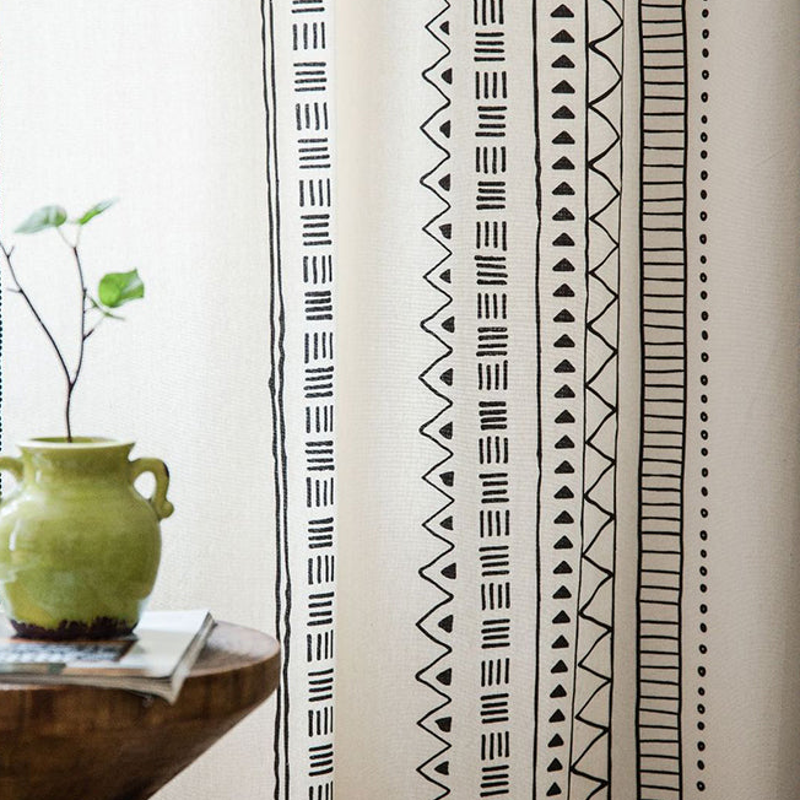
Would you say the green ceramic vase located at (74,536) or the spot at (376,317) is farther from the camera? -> spot at (376,317)
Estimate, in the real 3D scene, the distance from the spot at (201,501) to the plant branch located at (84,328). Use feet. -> 0.7
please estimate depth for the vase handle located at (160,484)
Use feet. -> 5.1
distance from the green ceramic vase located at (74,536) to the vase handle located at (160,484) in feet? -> 0.3
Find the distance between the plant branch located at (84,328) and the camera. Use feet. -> 5.5
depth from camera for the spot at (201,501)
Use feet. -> 5.9
